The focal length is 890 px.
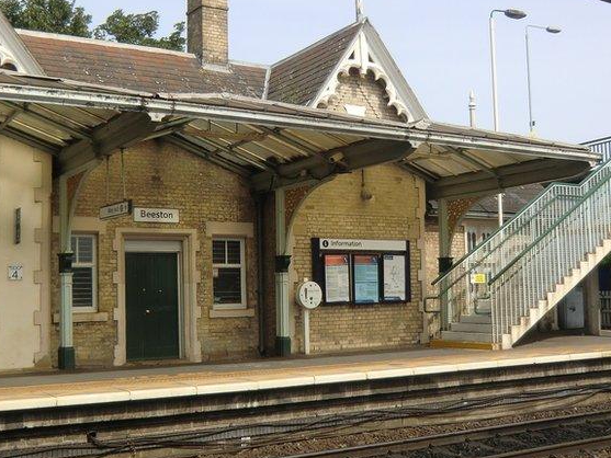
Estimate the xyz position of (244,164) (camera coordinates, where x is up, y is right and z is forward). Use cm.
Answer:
(115, -110, 1576)

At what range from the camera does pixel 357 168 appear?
14234mm

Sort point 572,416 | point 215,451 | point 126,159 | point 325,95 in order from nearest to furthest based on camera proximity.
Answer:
point 215,451
point 572,416
point 126,159
point 325,95

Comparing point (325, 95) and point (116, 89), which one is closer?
point (116, 89)

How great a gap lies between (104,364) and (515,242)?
778cm

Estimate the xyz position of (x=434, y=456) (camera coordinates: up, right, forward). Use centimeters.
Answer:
(-246, 139, 973)

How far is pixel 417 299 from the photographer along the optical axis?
17.6m

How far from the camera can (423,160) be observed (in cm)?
1678

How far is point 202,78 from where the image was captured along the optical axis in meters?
17.8

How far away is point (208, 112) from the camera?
36.2ft

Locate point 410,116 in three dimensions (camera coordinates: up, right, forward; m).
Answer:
(2.38, 2.22, 18.79)

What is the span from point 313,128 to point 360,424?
3.97m

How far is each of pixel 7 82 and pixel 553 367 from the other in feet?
29.7

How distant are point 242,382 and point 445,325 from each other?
769 centimetres

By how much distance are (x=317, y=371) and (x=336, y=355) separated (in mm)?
3913

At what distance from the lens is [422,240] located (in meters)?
17.6

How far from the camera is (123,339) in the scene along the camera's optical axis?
14.4 metres

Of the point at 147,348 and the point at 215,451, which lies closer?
the point at 215,451

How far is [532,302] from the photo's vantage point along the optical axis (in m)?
15.7

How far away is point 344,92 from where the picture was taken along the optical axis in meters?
17.9

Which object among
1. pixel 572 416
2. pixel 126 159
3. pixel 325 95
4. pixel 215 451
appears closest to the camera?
pixel 215 451

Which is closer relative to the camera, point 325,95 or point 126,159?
point 126,159

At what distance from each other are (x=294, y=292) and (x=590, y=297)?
7391mm
